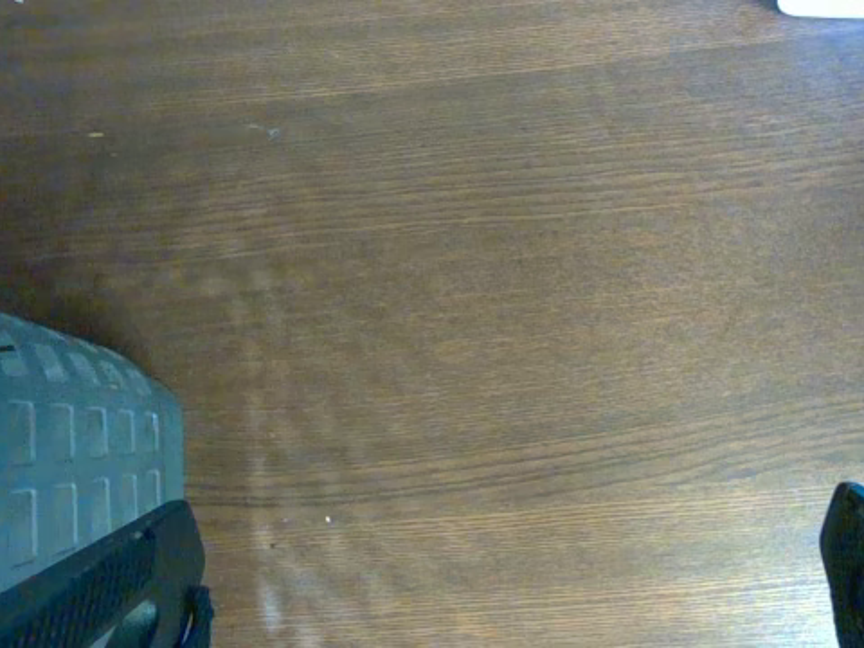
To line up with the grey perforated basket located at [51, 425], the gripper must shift left.
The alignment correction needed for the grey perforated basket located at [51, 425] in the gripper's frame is 18.6 cm to the left and 7.1 cm down.
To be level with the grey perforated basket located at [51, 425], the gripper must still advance 12.6 cm.
